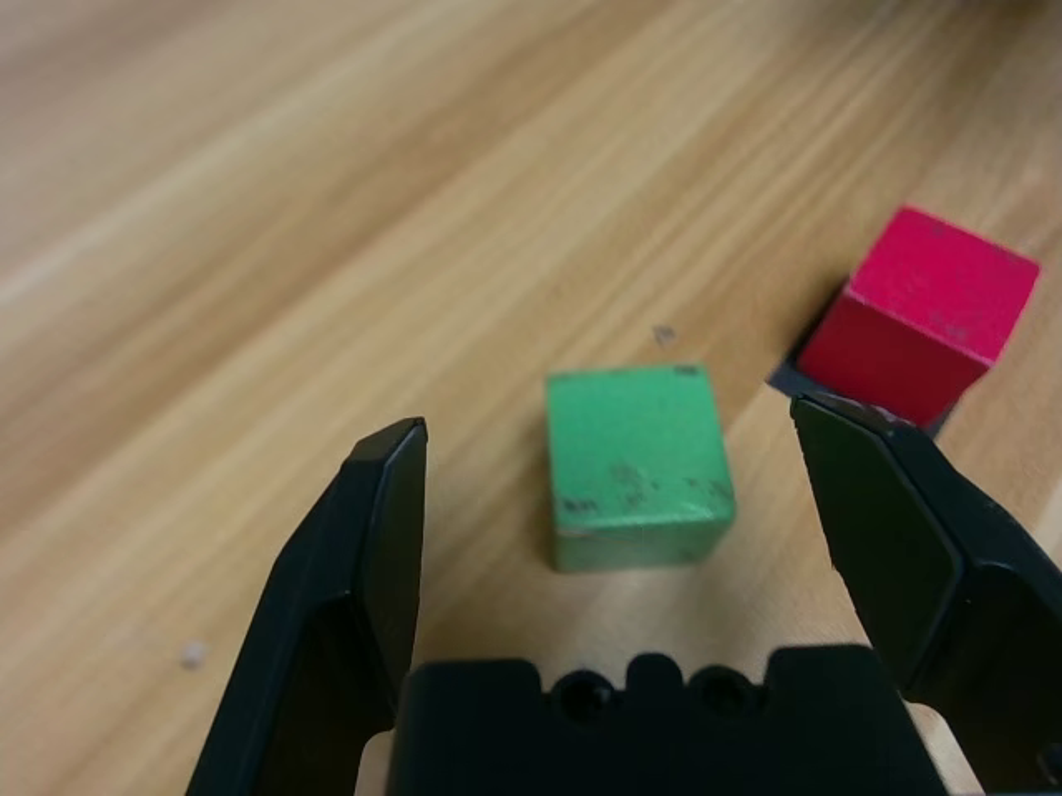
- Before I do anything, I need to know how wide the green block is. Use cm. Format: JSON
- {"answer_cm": 3.9}
